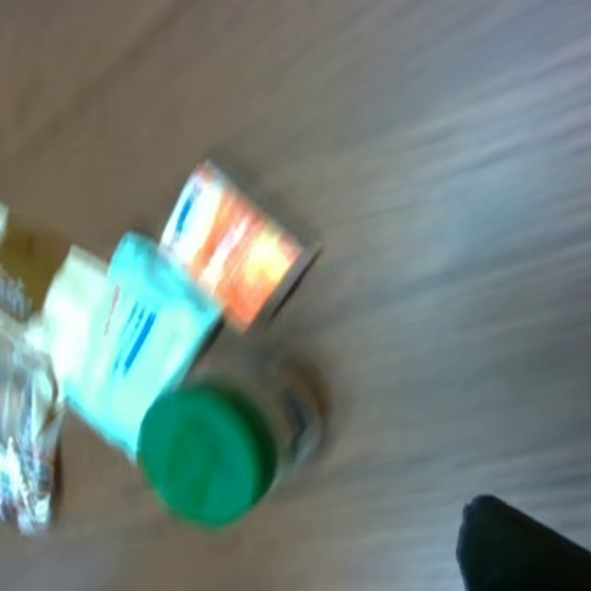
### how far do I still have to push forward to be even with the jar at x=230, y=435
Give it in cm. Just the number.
13.5

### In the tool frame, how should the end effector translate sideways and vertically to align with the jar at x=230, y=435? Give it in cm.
right: 0.4 and down: 8.3

